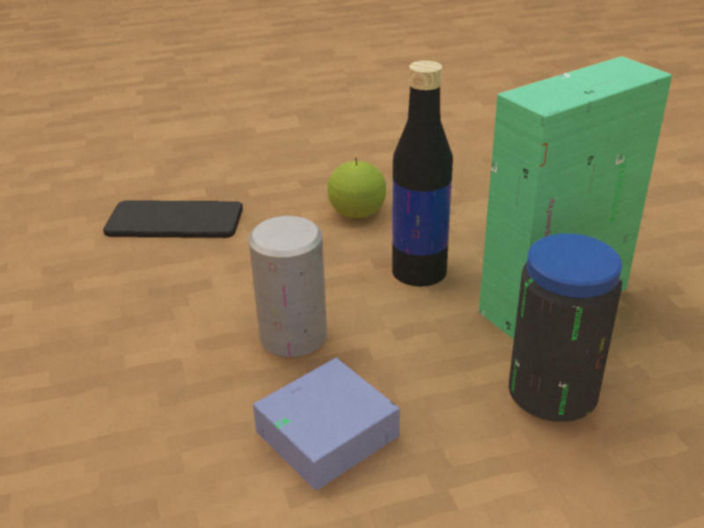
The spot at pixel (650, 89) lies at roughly 70 centimetres from the camera.
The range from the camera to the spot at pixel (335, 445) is 62 centimetres.
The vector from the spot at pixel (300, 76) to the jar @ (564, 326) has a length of 86 centimetres.
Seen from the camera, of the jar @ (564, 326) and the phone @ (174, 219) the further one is the phone.
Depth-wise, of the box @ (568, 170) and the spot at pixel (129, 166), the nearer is the box @ (568, 170).
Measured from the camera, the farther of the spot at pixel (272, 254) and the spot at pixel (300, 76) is the spot at pixel (300, 76).
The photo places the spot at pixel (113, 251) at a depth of 92 centimetres.
